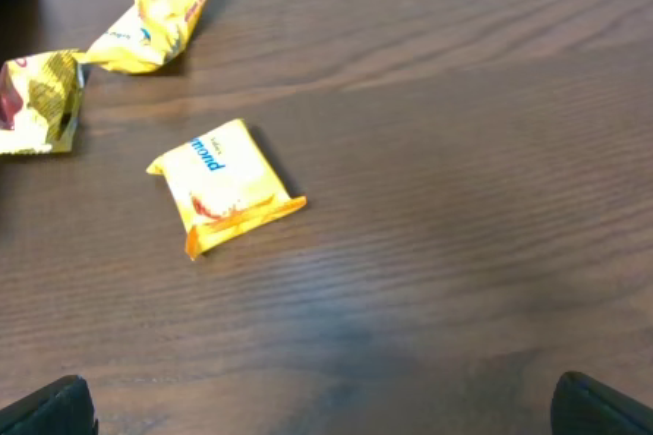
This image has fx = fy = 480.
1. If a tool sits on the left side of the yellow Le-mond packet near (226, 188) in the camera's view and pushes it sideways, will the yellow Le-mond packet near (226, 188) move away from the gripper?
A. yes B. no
B
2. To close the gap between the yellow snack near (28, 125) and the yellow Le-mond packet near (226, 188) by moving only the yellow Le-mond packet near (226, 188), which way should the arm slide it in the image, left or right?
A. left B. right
A
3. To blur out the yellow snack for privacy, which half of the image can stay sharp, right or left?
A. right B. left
A
